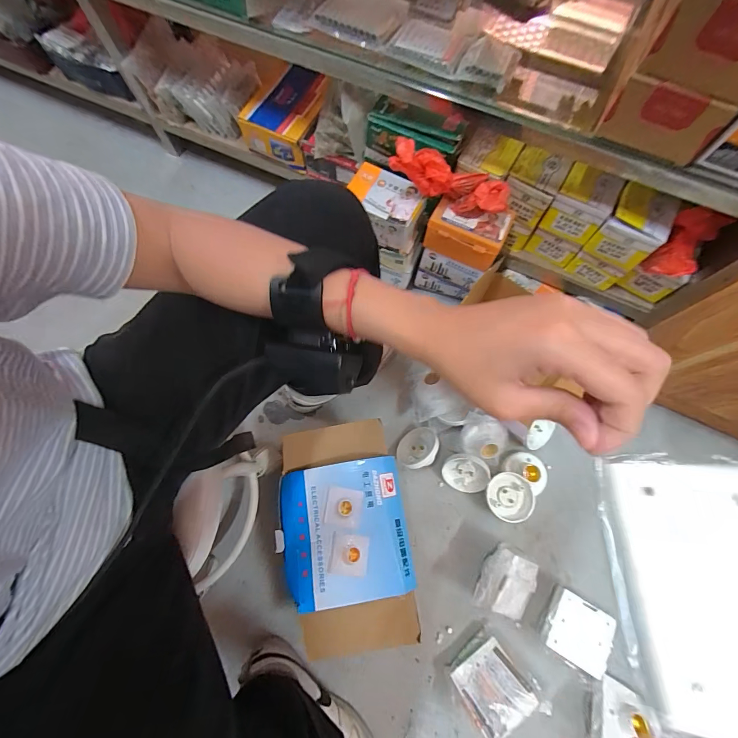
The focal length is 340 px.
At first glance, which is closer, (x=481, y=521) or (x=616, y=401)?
(x=616, y=401)

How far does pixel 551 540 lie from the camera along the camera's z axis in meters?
0.59

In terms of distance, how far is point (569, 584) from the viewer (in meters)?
0.56

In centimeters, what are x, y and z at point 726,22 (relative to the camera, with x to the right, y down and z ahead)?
(32.8, -31.8, 31.7)

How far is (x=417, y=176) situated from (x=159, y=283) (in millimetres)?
425

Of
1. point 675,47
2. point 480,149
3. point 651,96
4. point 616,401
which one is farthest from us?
point 480,149

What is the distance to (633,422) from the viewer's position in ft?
0.48

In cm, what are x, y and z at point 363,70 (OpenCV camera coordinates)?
(-0.7, -40.8, 47.1)

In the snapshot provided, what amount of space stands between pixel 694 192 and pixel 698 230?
75mm

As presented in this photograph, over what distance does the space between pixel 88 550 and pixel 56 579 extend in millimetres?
24

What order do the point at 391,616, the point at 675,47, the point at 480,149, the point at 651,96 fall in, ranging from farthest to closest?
the point at 480,149 → the point at 391,616 → the point at 651,96 → the point at 675,47

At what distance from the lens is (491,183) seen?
523 millimetres

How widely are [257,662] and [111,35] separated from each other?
100.9cm

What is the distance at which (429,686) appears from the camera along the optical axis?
20.96 inches

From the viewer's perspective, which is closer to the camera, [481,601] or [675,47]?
[675,47]

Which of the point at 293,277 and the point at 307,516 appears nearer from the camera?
the point at 293,277

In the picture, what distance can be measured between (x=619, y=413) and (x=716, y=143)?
0.46 m

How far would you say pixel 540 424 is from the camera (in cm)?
62.0

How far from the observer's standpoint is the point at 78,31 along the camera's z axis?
0.67 metres

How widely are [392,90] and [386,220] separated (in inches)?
6.53

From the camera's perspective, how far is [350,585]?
18.50 inches

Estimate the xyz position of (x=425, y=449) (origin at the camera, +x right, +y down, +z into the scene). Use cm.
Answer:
(9.9, 14.1, 60.2)

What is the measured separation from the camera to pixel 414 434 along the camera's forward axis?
0.63m
